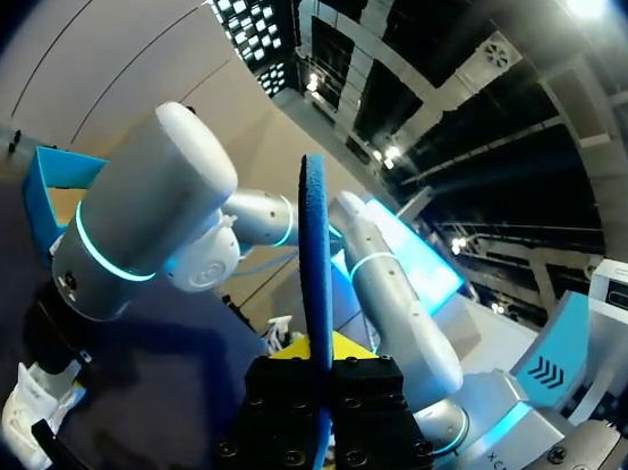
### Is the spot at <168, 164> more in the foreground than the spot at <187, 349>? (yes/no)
Yes.

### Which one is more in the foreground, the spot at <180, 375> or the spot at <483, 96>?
spot at <180, 375>

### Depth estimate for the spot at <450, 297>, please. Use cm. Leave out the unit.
147

